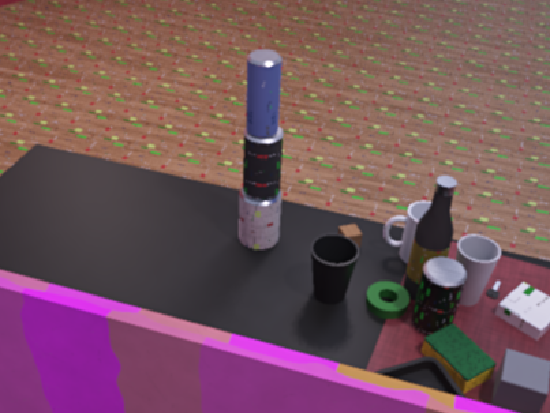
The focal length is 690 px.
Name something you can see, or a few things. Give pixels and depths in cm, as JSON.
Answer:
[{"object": "can", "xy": [262, 93], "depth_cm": 106.7}, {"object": "sponge", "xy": [459, 357], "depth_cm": 102.4}]

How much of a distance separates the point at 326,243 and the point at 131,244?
364 mm

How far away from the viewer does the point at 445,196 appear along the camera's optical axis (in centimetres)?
104.7

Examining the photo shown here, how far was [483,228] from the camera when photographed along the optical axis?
2.374m

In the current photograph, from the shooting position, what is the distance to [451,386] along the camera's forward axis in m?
0.999

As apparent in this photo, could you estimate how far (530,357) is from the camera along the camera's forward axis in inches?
39.06

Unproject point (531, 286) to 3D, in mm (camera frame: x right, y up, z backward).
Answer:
(438, -138, -1168)

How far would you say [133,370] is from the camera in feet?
2.132

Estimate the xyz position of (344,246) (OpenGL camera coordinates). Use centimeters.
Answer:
(11.6, -6.6, -114.4)

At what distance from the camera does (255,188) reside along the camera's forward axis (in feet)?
3.855

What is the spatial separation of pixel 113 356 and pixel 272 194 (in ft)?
1.917

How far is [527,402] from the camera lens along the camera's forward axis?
3.162 ft

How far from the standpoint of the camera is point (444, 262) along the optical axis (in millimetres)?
1063

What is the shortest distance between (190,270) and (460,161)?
176.3 cm
